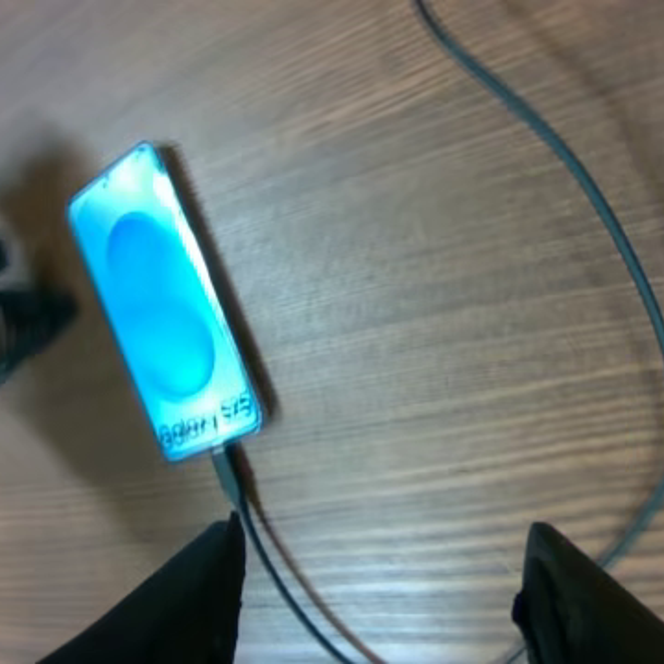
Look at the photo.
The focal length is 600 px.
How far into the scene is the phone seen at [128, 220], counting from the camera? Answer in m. 0.288m
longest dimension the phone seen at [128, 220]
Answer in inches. 5.6in
